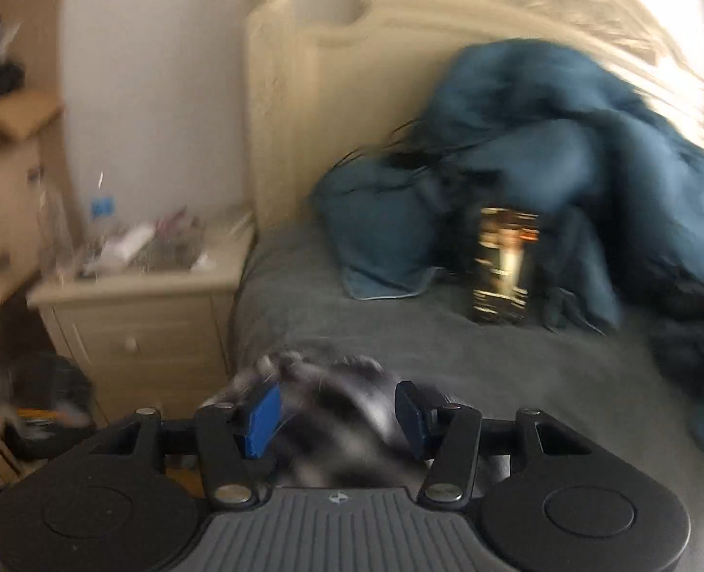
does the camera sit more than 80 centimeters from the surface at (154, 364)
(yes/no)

No.

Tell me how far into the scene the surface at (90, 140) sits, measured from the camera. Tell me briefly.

Approximately 71.5 centimeters.

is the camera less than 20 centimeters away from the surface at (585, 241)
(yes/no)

No.

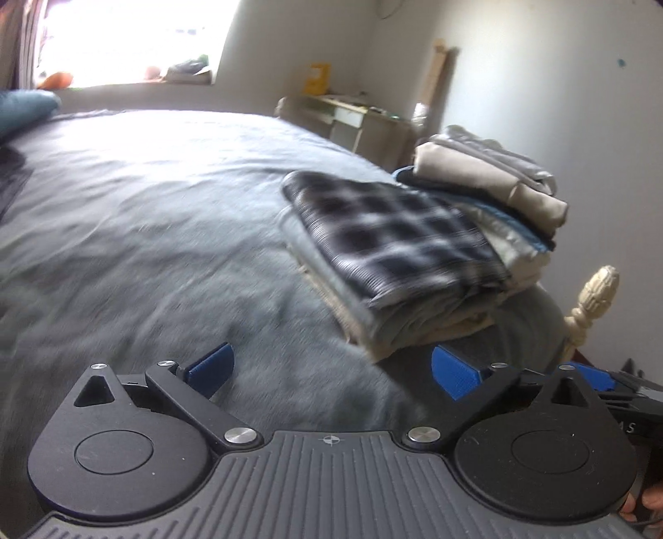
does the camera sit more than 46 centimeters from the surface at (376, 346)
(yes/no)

No.

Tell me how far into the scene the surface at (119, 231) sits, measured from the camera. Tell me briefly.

Approximately 35.3 centimeters.

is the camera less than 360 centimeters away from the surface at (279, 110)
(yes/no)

Yes.

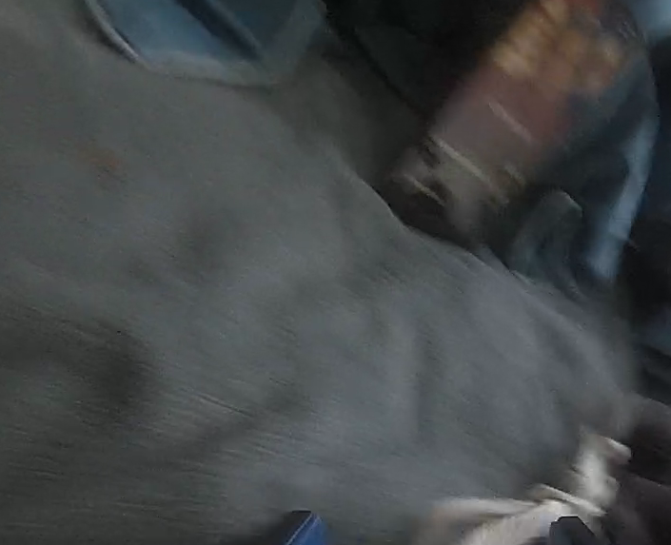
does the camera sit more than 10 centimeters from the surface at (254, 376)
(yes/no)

Yes.

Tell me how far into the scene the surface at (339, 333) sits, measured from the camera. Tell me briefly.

Approximately 26.6 centimeters.

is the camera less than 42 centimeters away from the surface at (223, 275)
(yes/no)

Yes.

